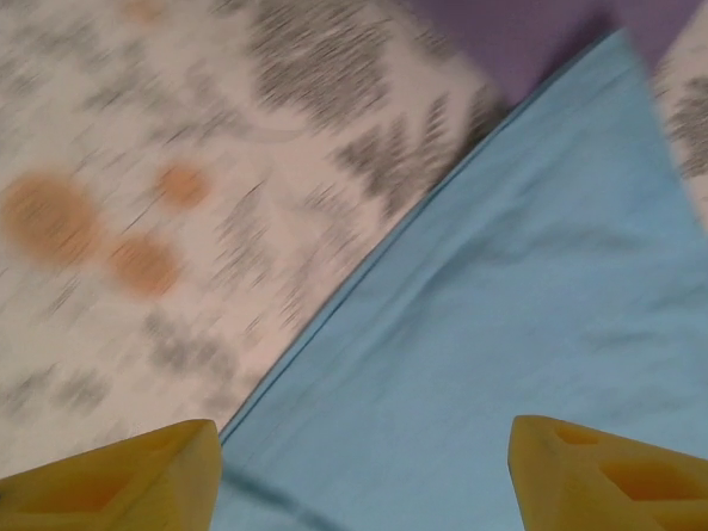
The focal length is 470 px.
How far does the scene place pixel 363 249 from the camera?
0.211 m

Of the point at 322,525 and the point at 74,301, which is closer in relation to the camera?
the point at 74,301

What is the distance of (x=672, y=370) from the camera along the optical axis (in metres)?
0.248

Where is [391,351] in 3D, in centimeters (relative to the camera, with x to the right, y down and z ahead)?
(1.8, 4.1, 22.3)

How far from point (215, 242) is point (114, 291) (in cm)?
4.9

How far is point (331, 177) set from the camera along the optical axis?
0.202 meters

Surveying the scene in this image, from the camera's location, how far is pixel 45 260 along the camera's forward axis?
19.3 centimetres

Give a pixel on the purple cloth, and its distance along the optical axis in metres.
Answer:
(543, 29), 0.179 metres

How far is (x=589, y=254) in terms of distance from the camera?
0.743 feet

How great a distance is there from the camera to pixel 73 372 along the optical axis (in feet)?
0.673

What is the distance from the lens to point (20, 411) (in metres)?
0.206

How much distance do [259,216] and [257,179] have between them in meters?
0.016

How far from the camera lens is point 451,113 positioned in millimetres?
202

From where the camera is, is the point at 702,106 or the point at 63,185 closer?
the point at 63,185

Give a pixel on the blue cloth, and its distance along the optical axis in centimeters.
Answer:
(506, 326), 22.9 centimeters

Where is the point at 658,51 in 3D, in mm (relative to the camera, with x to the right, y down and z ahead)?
(126, -88, 190)

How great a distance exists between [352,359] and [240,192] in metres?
0.093

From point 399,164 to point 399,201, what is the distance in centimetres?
1.6
